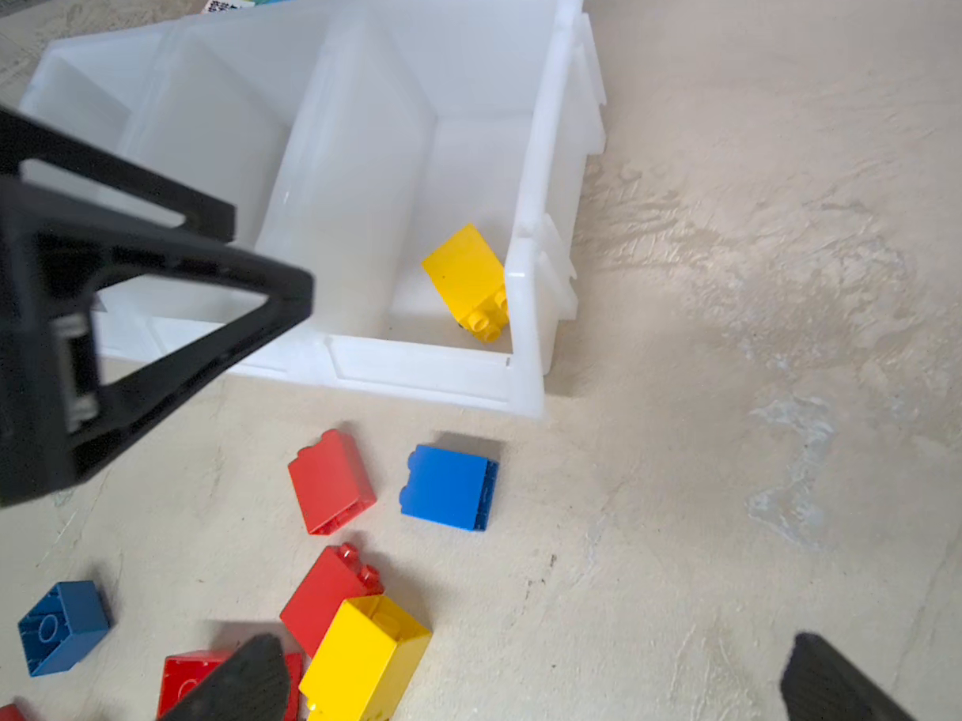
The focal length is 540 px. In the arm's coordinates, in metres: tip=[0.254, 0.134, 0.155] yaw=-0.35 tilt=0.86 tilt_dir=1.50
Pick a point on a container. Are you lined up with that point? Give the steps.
Container: pixel (394, 112)
Where the gripper would land if lowered vertically: (636, 616)
Error right in the image ~ -0.103 m
Error up in the image ~ 0.233 m
Image right, in the arm's axes = (cos(yaw), sin(yaw)) = (cos(-0.35), sin(-0.35)) = (0.939, -0.343)
Image up, in the arm's axes = (-sin(yaw), cos(yaw)) = (0.343, 0.939)
Move = error right * image right + error up * image up = -0.103 * (0.939, -0.343) + 0.233 * (0.343, 0.939) = (-0.017, 0.254) m
Target = tip + move = (0.254, 0.134) + (-0.017, 0.254) = (0.237, 0.388) m
Distance to move = sqrt((-0.017)**2 + 0.254**2) = 0.255 m
Lined up (within 0.02 m)? 0.255 >= 0.02, so no
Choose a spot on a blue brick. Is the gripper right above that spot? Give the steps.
Blue brick: pixel (62, 629)
Where the gripper would land if lowered vertically: (636, 616)
Error right in the image ~ -0.309 m
Error up in the image ~ -0.007 m
Image right, in the arm's axes = (cos(yaw), sin(yaw)) = (cos(-0.35), sin(-0.35)) = (0.939, -0.343)
Image up, in the arm's axes = (-sin(yaw), cos(yaw)) = (0.343, 0.939)
Move = error right * image right + error up * image up = -0.309 * (0.939, -0.343) + (-0.007) * (0.343, 0.939) = (-0.293, 0.099) m
Target = tip + move = (0.254, 0.134) + (-0.293, 0.099) = (-0.039, 0.233) m
Distance to move = sqrt((-0.293)**2 + 0.099**2) = 0.309 m
Lined up (within 0.02 m)? 0.309 >= 0.02, so no
